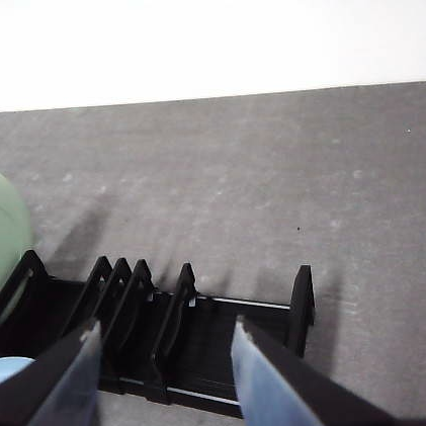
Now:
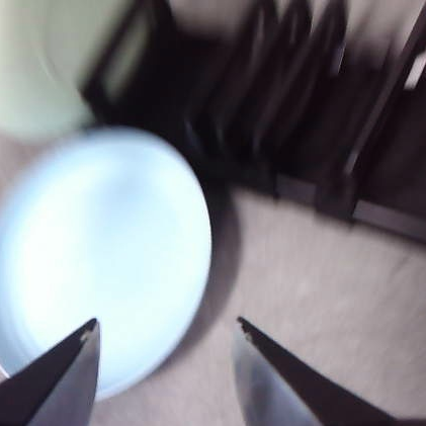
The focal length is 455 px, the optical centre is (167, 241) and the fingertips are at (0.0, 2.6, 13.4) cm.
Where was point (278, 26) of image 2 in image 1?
[112, 274]
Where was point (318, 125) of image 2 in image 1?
[144, 337]
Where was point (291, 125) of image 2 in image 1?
[126, 339]
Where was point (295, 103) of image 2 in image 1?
[127, 322]
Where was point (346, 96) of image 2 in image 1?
[158, 315]
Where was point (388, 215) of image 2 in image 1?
[188, 394]
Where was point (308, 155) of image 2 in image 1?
[138, 359]
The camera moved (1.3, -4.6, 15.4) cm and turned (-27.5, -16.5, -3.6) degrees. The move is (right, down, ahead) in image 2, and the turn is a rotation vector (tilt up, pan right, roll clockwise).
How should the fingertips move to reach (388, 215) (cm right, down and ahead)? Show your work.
Match in image 1: (188, 394)
Lens distortion: small
Without the rotation = (188, 394) rotated by (27.5, 16.5, 3.6) degrees = (320, 176)
Shift in x = 320 - 388 = -68 px
Pixels from centre = 320 - 167 = 153 px
Depth = (focal length * move right - pixels from centre * move ahead) / shift = (455 * 1.3 - 153 * 15.4) / (-68) = (591.5 - 2356.2) / (-68) = -1764.7 / (-68) = 26.0 cm
Right of the camera = (x - centre x) * depth / focal length = (388 - 167) * 26.0 / 455 = 12.6 cm
Down from the camera = (y - centre y) * depth / focal length = (215 - 241) * 26.0 / 455 = -1.5 cm
From the fingertips = (right, down, depth) - fingertips = (12.6, -1.5, 26.0) - (0.0, 2.6, 13.4) = (12.6, -4.1, 12.6) cm
Is that point where the fingertips would close? no
